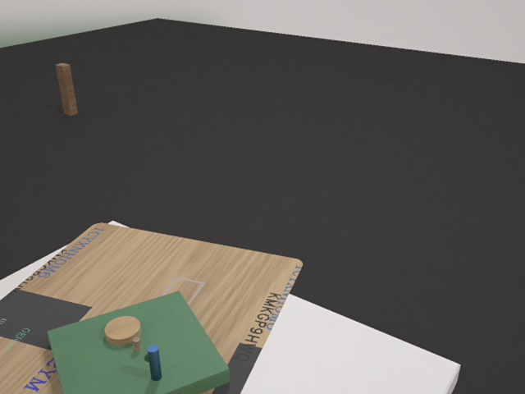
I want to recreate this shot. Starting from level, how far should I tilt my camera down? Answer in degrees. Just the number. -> 27
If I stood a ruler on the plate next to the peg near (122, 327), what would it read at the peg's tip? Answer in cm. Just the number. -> 0.9
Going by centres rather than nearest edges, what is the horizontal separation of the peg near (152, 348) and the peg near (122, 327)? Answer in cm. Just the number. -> 7.9
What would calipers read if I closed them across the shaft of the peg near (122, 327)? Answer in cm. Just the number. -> 3.8
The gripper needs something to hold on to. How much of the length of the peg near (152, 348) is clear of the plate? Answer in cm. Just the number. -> 3.7
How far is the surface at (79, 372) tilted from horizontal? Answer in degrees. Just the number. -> 0
